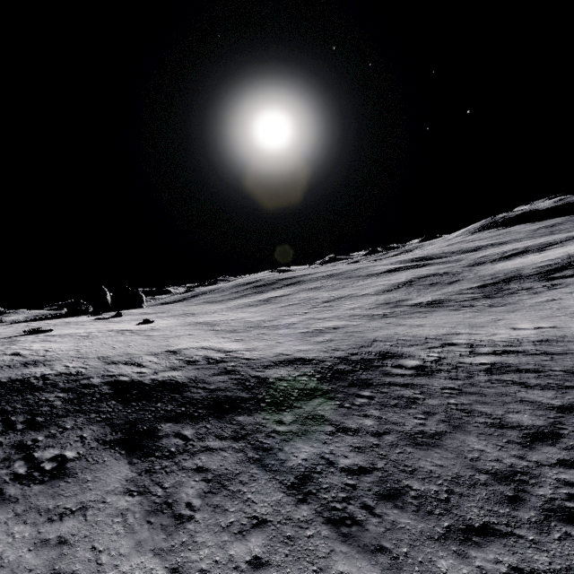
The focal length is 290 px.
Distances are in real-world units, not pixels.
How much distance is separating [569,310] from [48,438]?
31796 millimetres

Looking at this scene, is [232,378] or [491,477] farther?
[232,378]

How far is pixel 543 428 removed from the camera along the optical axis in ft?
32.6

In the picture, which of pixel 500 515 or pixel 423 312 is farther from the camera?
pixel 423 312

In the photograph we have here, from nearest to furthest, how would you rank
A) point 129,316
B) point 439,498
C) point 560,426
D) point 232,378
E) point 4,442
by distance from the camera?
point 439,498, point 560,426, point 4,442, point 232,378, point 129,316

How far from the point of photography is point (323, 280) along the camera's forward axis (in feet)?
256

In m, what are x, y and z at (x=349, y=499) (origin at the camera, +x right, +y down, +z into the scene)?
(1.86, 6.32, 8.55)

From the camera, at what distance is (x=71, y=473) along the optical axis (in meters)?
10.7

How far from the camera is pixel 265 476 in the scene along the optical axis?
9.89 meters

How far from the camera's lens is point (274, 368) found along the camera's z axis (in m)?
18.8

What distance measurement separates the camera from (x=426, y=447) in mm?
10031

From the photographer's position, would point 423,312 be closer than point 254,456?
No

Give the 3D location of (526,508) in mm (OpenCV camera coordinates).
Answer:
(6194, 5731, 7410)

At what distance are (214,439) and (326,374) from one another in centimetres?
737

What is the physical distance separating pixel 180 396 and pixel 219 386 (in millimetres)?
2158

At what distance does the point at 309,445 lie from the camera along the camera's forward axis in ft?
36.5

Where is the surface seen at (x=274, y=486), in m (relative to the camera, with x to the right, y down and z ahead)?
(-0.40, 6.55, 9.42)

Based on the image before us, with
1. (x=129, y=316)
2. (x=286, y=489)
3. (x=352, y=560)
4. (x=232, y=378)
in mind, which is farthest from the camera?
(x=129, y=316)

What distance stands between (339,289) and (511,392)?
4357 centimetres

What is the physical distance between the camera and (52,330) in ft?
127

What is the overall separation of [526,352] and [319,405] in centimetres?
1150

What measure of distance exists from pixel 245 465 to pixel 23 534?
6543 millimetres

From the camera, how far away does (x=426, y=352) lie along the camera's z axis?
17.7 meters
